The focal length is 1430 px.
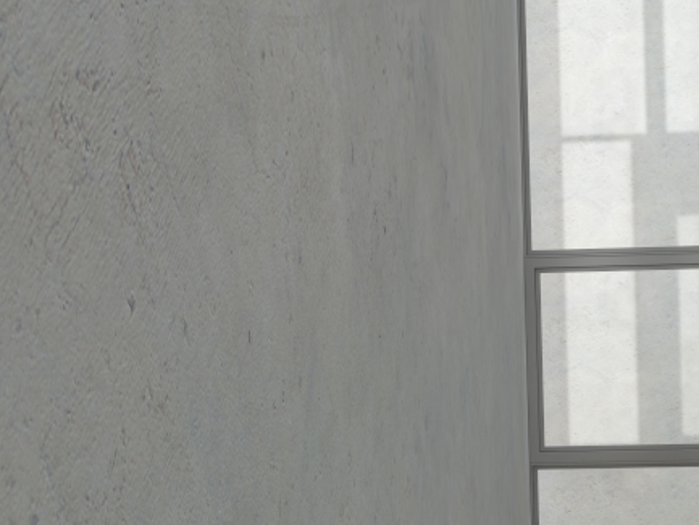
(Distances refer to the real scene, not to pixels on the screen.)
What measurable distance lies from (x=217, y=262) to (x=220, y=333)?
0.16 ft

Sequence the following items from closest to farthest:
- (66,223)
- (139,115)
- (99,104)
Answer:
(66,223) < (99,104) < (139,115)

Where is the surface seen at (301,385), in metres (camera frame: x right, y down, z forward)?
(-0.04, 0.11, 1.29)

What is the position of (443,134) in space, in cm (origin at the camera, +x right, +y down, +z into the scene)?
(17, -23, 259)

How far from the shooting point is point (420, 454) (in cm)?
213

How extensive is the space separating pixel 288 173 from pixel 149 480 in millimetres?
460

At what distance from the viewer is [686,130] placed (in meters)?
5.47

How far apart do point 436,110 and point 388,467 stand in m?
0.87

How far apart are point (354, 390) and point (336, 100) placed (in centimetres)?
31

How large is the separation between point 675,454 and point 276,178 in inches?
177

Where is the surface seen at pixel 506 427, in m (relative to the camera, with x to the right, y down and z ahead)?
(0.46, 0.48, 4.15)

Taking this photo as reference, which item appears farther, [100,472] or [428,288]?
[428,288]

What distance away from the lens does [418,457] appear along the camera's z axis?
2.11 meters

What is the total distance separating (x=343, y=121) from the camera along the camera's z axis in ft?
5.06

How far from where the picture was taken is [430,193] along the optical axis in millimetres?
2352

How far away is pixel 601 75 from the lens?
18.1 feet

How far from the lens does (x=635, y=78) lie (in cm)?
550

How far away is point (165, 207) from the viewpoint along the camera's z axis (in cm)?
90

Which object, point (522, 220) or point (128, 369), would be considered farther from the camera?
point (522, 220)

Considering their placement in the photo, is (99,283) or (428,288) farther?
(428,288)

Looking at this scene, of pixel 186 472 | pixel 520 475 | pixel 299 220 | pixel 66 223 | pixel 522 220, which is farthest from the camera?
pixel 522 220

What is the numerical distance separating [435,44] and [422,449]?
75 cm

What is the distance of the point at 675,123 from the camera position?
18.0ft
